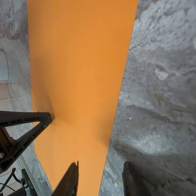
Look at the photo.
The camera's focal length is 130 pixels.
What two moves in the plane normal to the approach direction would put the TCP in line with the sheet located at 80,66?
left 0.022 metres, up 0.061 metres

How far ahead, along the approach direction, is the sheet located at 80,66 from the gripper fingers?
0.057 metres

